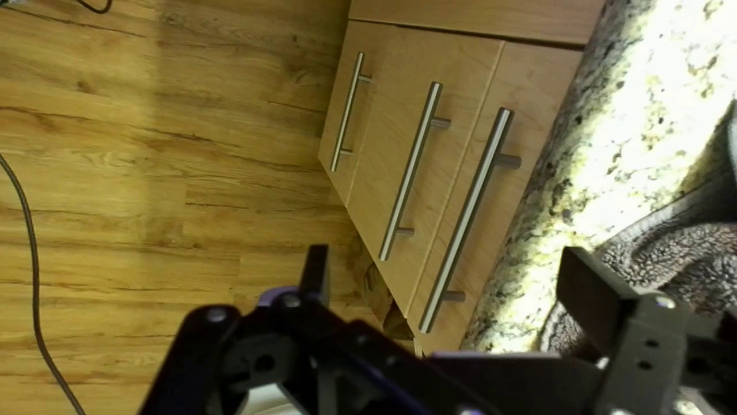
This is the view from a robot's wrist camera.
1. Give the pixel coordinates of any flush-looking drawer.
500,196
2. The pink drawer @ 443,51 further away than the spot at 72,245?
I can't find the pink drawer in this picture.
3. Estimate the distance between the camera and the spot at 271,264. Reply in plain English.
The spot at 271,264 has a depth from the camera of 126.6 centimetres.
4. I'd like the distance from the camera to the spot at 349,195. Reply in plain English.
Relative to the camera, the spot at 349,195 sits at a depth of 77.1 centimetres.
